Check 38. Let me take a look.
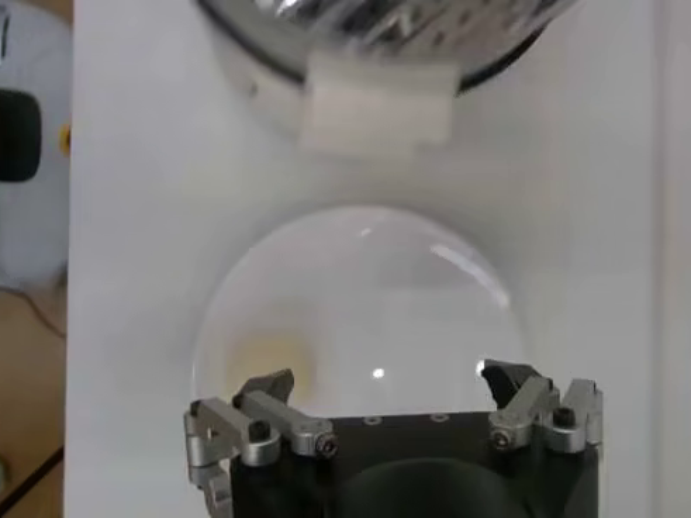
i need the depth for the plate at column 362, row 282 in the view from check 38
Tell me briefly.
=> Looks like 46.3 cm.
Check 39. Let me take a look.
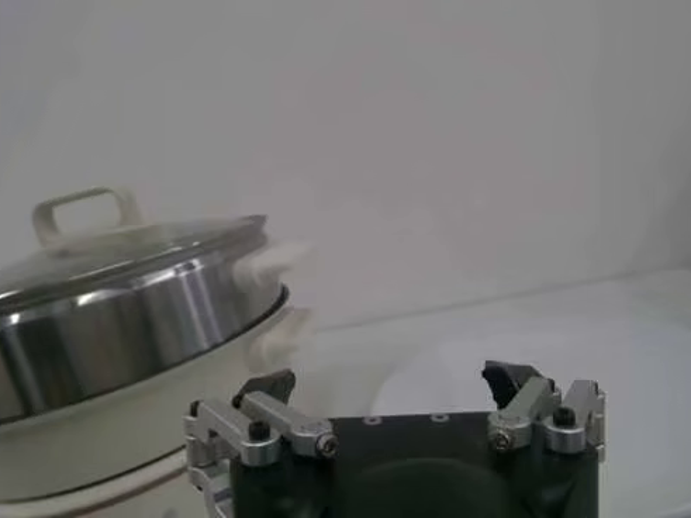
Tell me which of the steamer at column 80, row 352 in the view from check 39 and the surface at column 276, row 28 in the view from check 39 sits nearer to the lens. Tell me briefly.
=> The steamer at column 80, row 352 in the view from check 39 is in front.
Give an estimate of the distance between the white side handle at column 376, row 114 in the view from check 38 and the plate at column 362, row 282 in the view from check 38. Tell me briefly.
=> Best guess: 21.4 cm.
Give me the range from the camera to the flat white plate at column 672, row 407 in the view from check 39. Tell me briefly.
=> That's 36.0 cm.
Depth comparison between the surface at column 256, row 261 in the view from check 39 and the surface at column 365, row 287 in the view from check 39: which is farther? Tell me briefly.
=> The surface at column 365, row 287 in the view from check 39, it's more distant.
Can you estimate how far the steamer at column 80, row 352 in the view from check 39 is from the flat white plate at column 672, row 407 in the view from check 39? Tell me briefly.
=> Close to 43.9 cm.
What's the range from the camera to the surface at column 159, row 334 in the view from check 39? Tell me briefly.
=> Maybe 30.9 cm.
